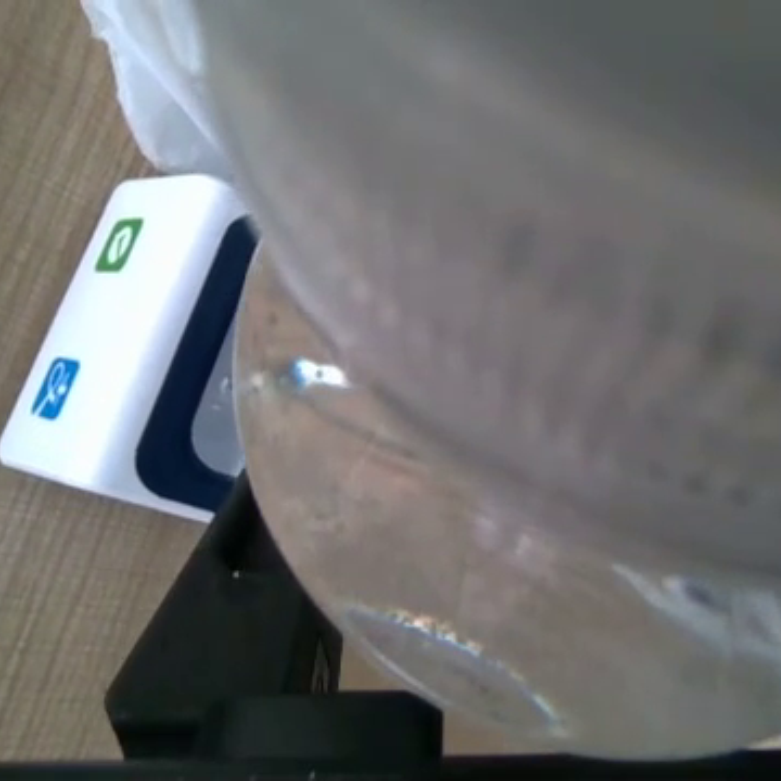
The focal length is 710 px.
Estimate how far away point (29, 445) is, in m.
0.222
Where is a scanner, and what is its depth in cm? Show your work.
Position in the image: (105, 369)
Edges: (107, 495), (201, 174)
Apparent size = √((201 − 107)² + (495 − 174)²) = 334 px
Real size ≈ 10.8 cm
Depth = focal length × real size / apparent size = 710 × 10.8 / 334 = 23.0 cm
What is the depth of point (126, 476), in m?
0.218
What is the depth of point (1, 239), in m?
0.227
